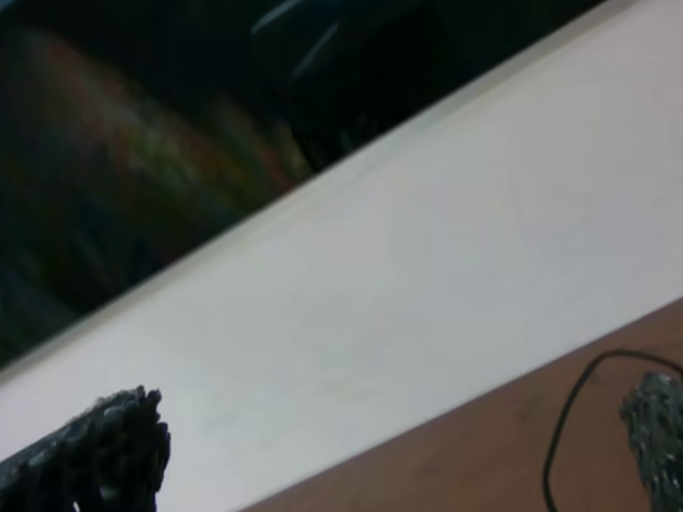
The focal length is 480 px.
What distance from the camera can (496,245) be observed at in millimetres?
611

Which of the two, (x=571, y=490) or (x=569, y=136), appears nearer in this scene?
(x=571, y=490)

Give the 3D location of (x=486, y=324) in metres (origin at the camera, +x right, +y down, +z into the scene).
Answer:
(0.198, 0.093, 0.634)

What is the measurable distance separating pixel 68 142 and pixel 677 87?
856 mm

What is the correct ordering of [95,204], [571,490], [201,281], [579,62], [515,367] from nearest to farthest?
[571,490] < [579,62] < [515,367] < [201,281] < [95,204]

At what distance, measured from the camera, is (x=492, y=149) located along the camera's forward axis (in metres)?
0.59

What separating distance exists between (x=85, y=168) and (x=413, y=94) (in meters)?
0.52

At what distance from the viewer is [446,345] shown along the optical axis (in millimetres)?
649

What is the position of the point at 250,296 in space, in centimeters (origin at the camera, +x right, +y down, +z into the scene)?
(-12.5, 5.6, 67.9)

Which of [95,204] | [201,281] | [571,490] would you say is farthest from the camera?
[95,204]

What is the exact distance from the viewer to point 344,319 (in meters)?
0.67

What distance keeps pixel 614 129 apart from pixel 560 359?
12.07 inches

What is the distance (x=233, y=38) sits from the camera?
0.68 m

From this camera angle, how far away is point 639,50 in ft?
1.77

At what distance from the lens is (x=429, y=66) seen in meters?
0.63

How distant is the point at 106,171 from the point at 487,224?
58.0cm

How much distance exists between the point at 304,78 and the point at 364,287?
30.5cm

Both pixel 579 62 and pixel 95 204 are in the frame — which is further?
pixel 95 204

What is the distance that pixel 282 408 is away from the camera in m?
0.71

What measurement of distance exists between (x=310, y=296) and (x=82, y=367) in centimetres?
37.2

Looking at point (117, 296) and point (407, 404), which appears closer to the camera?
point (407, 404)

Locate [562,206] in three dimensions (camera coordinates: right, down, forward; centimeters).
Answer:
(28.4, -6.3, 58.8)

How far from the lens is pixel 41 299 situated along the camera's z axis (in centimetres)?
82.7
